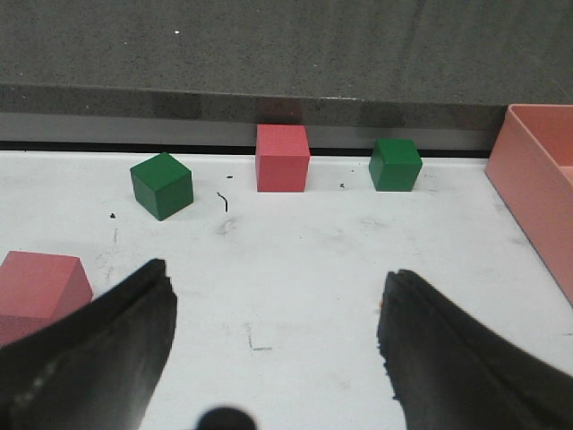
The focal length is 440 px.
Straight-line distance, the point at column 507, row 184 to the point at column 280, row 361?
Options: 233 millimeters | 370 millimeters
370 millimeters
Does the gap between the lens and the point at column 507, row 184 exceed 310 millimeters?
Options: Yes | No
Yes
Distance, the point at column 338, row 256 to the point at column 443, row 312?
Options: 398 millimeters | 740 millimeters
398 millimeters
